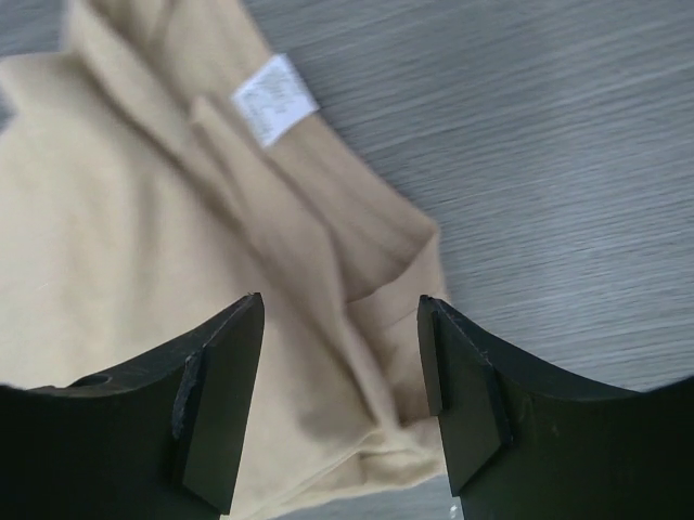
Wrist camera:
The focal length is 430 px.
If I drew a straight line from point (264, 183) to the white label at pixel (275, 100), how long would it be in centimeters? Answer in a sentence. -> I'd say 3.7 centimetres.
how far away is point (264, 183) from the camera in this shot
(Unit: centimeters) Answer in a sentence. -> The depth is 19.3 centimetres.
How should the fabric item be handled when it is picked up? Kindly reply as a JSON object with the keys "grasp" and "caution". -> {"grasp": "Pinch a raised fold of the fabric between the two fingers and lift slowly.", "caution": "Avoid pulling on the label or dragging the fabric sharply, as it may stretch or tear."}
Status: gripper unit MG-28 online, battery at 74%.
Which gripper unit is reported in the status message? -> The reported gripper unit is MG-28.
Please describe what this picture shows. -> The picture shows a piece of beige fabric with a small white label, lying in folds on a grey, wood-grained surface, with two dark gripper fingers in the foreground.
